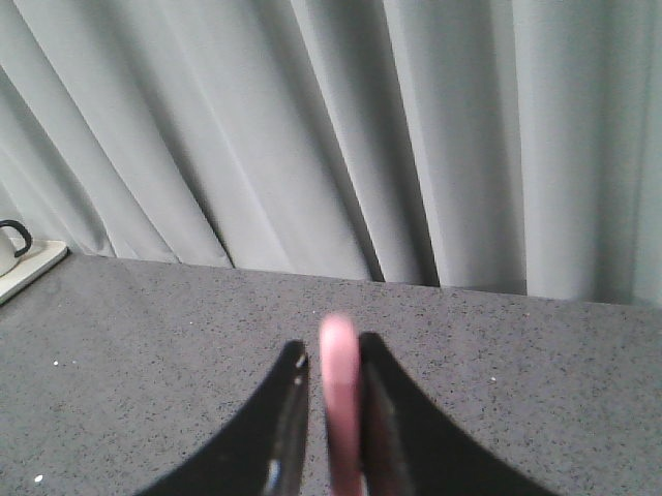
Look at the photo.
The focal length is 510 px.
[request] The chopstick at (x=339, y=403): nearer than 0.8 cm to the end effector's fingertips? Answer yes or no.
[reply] no
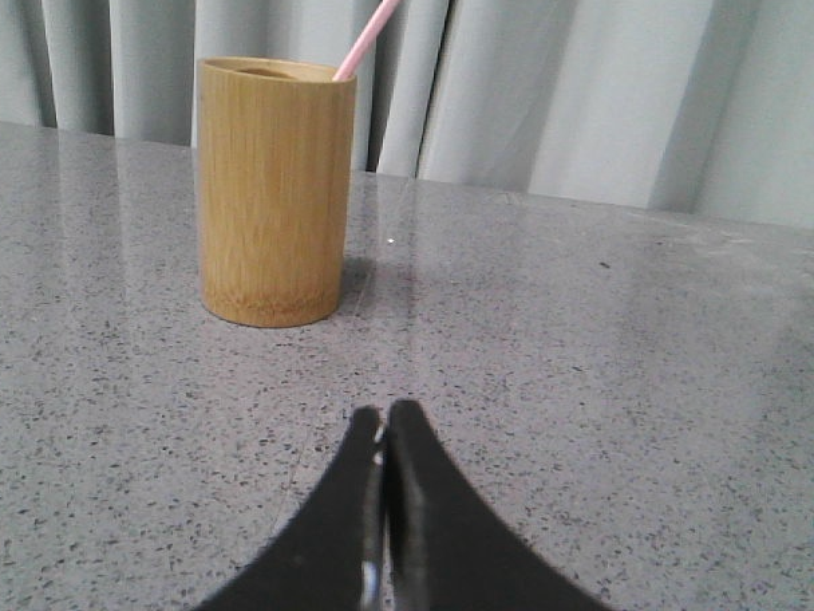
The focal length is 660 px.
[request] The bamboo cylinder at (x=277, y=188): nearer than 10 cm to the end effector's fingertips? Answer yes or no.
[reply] no
